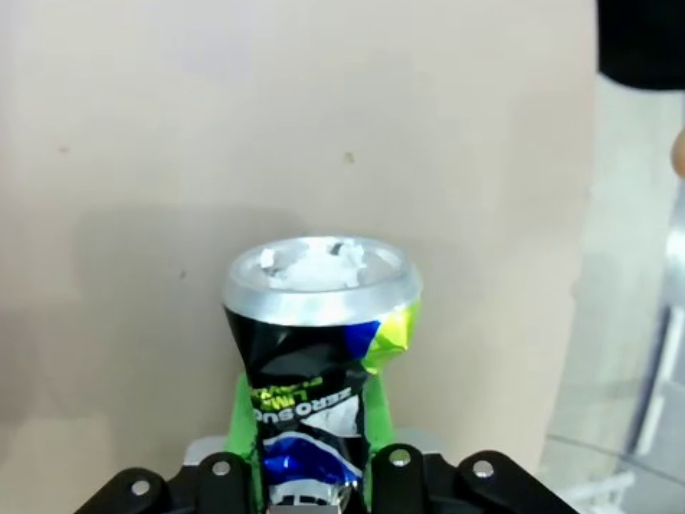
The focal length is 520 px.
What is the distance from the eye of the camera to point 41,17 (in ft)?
0.42

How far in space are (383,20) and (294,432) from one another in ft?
0.41

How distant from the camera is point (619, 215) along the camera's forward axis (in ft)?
4.22

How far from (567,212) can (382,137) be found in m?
0.08

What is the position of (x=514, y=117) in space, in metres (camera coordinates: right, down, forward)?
(0.060, -0.048, 0.173)

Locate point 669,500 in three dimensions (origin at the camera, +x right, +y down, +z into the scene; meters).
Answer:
(1.268, 0.902, 1.572)

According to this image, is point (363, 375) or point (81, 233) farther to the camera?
point (81, 233)

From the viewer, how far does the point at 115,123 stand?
0.464 ft

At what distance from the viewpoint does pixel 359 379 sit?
0.12 metres

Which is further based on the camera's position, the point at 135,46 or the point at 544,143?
the point at 544,143

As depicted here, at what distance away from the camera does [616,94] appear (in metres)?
1.23

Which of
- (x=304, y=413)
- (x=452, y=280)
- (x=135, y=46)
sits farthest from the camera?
(x=452, y=280)

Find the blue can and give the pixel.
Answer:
[315,341]

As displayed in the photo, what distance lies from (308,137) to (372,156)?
0.02 metres

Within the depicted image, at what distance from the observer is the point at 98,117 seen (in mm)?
140

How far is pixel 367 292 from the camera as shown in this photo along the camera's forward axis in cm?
11.3

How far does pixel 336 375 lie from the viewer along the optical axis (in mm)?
114

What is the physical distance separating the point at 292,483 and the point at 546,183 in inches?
5.31
